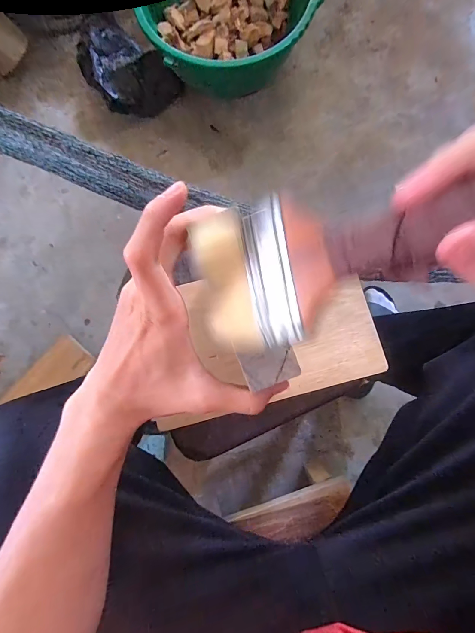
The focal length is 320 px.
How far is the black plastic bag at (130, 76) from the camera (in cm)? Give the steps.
Edge pixels: (89, 25), (161, 112)
True size ≈ 32.8 cm
Size in pixels = √((161 − 89)² + (112 − 25)²) = 113 px
Depth = focal length × true size / size in pixels = 320 × 32.8 / 113 = 92.9 cm
